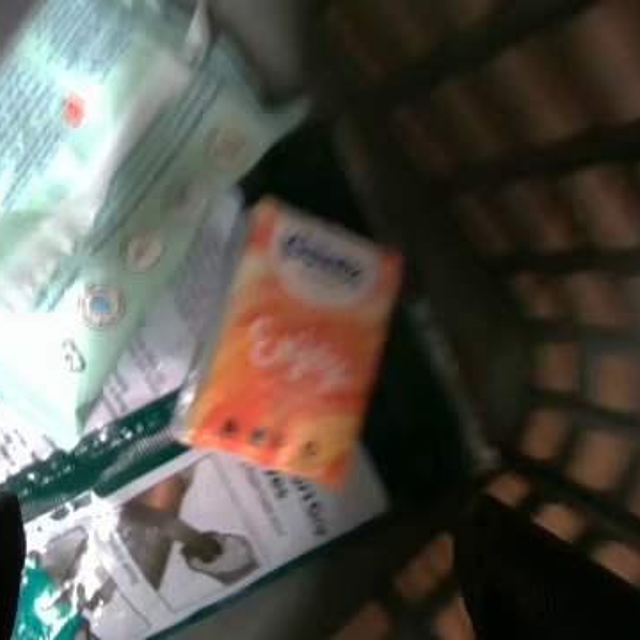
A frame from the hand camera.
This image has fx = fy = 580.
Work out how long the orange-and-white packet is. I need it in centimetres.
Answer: I make the orange-and-white packet about 7.2 centimetres.
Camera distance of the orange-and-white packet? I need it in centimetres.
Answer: I'd estimate 16.1 centimetres.
